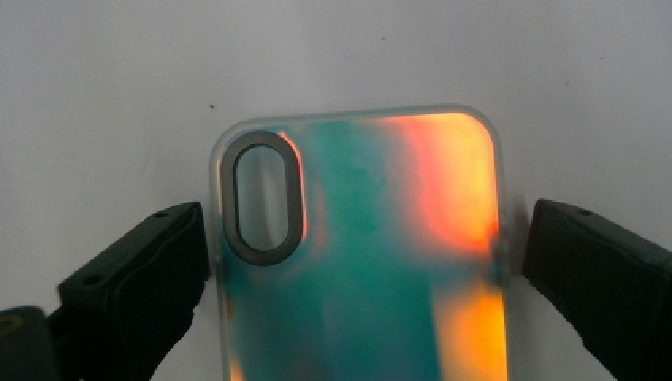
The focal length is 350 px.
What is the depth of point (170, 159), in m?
0.10
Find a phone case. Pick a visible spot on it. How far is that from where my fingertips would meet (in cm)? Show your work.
Where the fingertips would meet: pixel (362, 216), depth: about 11.2 cm
Phone case: pixel (360, 254), depth: about 8.7 cm
Forward = object depth - fingertip depth = 8.7 - 11.2 = -2.5 cm
Right of the fingertips: about -0.2 cm
Down from the fingertips: about 0.8 cm
Straight-line distance = sqrt(forward^2 + right^2 + down^2) = sqrt((-2.5)^2 + (-0.2)^2 + 0.8^2) = 2.6 cm
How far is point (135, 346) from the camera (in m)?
0.06
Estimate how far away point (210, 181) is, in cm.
9.6
